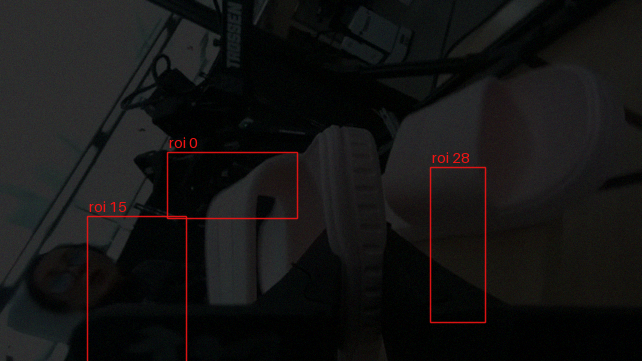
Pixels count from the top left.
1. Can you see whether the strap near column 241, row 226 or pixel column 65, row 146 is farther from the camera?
Pixel column 65, row 146
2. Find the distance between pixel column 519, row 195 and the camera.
6.8 in
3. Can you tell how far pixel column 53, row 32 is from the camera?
100.5 in
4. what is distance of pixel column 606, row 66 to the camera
13.9 in
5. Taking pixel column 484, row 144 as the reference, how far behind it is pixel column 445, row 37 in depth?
109.8 in
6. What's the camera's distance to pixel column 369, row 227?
3.4 in
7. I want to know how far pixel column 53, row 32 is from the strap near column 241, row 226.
134.5 in
